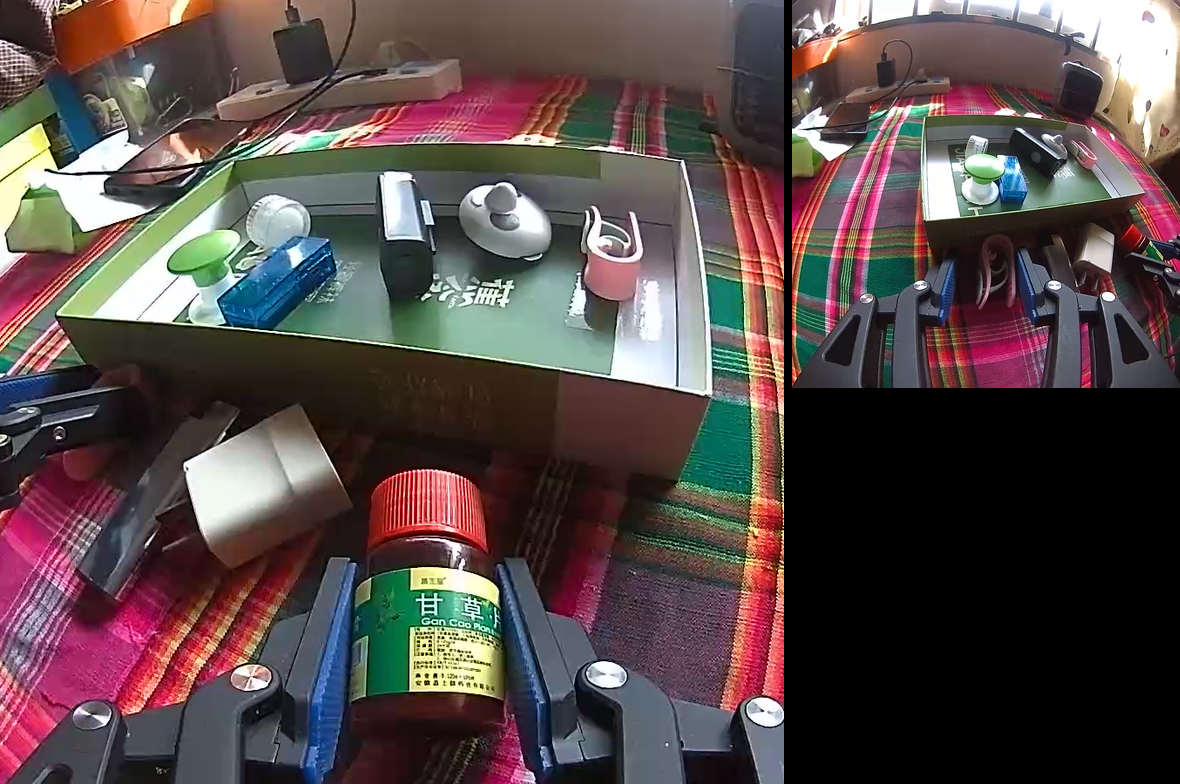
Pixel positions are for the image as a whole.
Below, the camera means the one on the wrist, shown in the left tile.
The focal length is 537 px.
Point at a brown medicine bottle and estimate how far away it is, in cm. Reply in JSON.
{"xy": [429, 623], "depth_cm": 9.5}
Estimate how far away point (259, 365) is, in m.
0.160
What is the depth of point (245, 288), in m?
0.204
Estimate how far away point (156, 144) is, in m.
0.378
